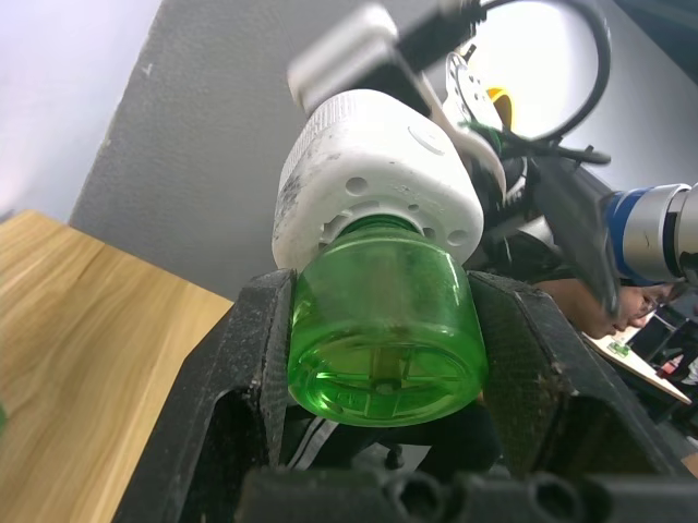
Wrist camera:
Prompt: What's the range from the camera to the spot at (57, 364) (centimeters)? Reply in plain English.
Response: The distance between the lens and the spot at (57, 364) is 26.5 centimeters.

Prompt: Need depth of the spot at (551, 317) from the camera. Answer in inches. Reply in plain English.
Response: The camera is separated from the spot at (551, 317) by 2.9 inches.

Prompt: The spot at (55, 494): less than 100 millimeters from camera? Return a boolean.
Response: false

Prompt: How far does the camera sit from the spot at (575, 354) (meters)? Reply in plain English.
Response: The camera sees the spot at (575, 354) at a depth of 0.066 meters.

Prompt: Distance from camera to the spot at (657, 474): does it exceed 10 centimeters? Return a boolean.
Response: false

